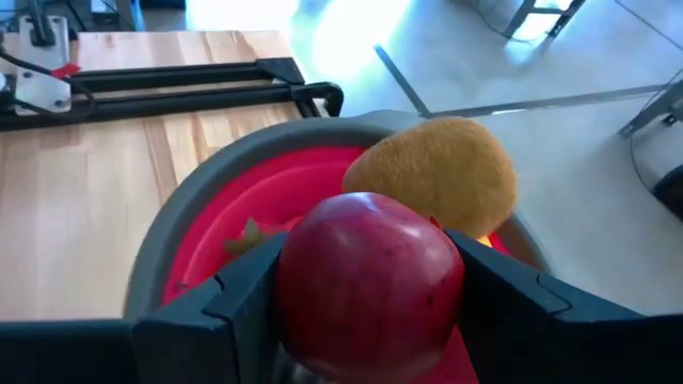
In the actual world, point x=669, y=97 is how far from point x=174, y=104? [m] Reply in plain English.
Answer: Straight line: 3.07 m.
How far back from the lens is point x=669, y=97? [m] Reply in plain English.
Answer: It's 2.28 m away.
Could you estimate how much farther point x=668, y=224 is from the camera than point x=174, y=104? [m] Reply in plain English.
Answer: Approximately 1.49 m.
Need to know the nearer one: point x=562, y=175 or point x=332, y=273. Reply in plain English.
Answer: Should be point x=332, y=273.
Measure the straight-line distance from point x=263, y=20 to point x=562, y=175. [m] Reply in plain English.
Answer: Straight line: 2.09 m.
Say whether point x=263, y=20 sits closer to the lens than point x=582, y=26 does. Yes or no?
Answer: Yes
